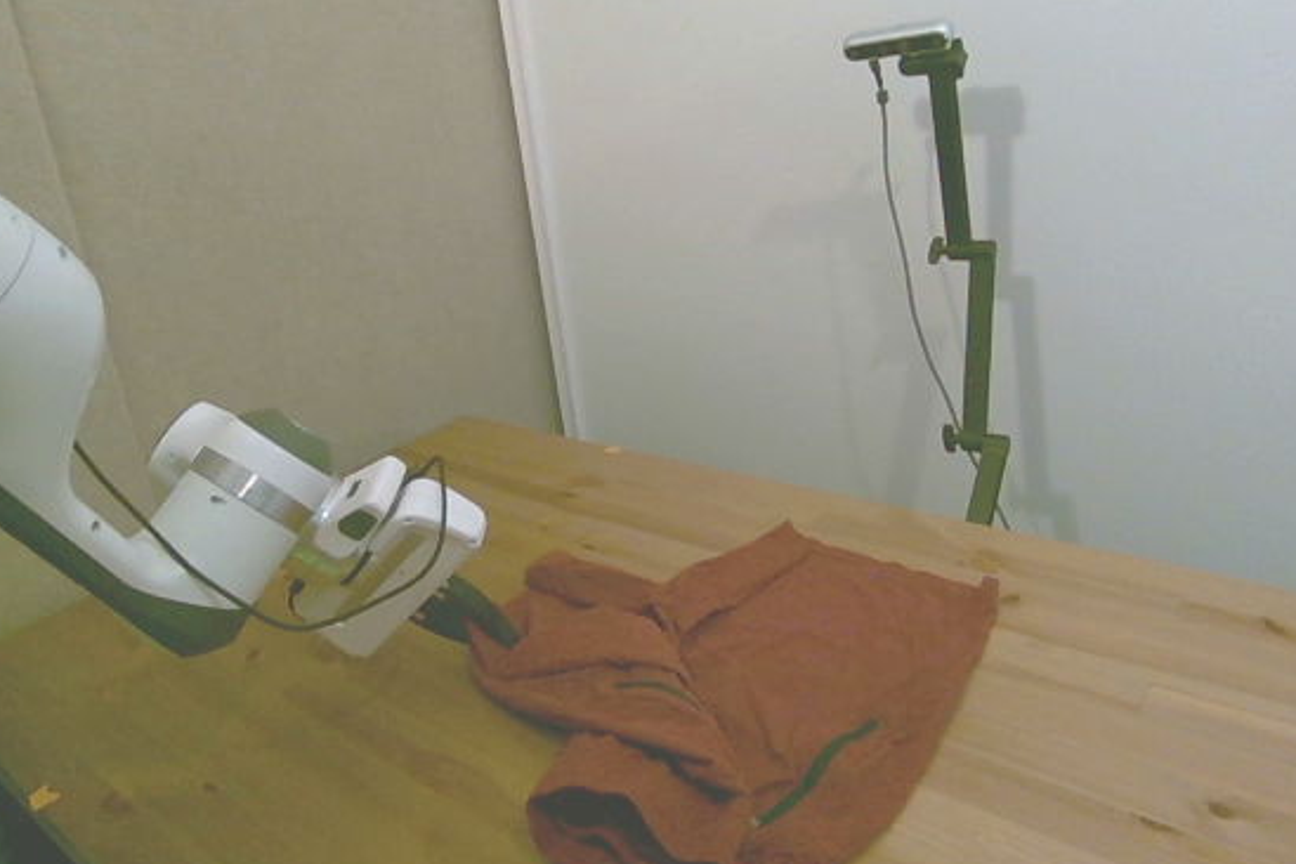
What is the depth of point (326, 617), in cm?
82.2
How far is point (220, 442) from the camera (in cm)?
67.1
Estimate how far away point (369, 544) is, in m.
0.76
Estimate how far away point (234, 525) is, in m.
0.65
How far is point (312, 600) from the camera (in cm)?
81.5
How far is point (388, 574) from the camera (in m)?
0.79
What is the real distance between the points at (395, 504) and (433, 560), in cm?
6.2
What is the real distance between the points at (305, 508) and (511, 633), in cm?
24.9
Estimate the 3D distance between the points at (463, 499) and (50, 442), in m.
0.33
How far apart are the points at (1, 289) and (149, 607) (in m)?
0.25
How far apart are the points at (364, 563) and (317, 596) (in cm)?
7.4
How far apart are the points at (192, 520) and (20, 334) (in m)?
0.20
